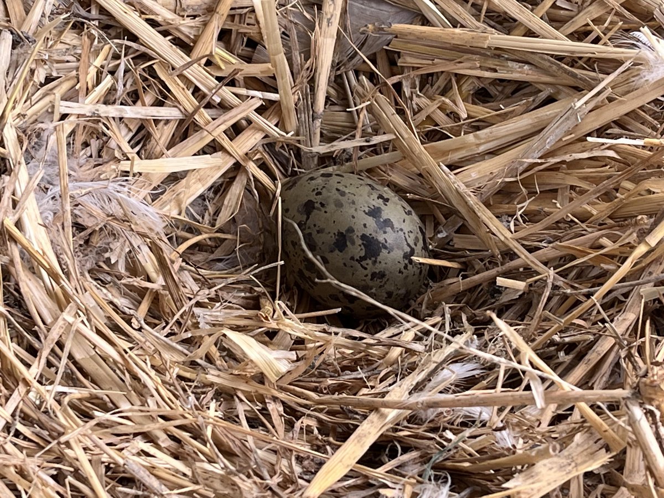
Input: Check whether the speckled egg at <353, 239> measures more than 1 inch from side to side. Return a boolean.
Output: True
